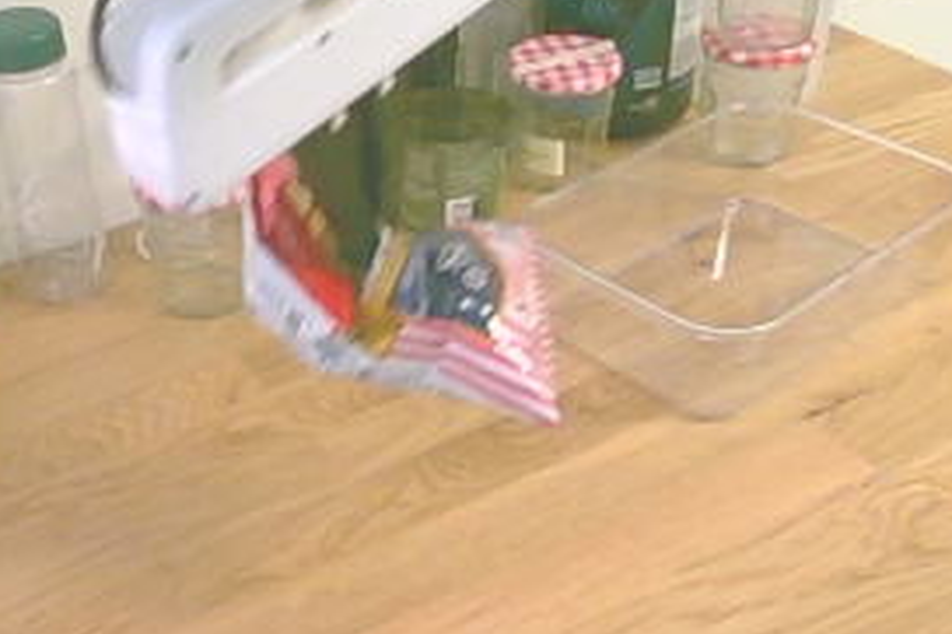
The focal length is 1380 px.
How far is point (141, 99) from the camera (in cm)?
47.0
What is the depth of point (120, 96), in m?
0.479
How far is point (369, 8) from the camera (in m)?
0.512
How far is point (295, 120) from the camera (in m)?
0.512
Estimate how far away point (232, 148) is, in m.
0.495
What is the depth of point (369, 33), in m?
0.519
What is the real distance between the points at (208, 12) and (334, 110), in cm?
9.1
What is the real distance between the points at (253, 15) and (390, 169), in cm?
12.5
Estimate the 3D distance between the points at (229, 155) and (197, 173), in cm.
1.5
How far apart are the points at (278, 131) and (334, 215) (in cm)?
8.9
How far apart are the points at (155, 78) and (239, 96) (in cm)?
3.8
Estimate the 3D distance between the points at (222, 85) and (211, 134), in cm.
1.7
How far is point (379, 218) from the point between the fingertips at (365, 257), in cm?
3.0
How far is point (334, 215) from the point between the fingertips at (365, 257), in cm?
3.3
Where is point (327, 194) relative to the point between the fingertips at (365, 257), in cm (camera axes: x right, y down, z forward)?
-1.8, -2.4, -3.6
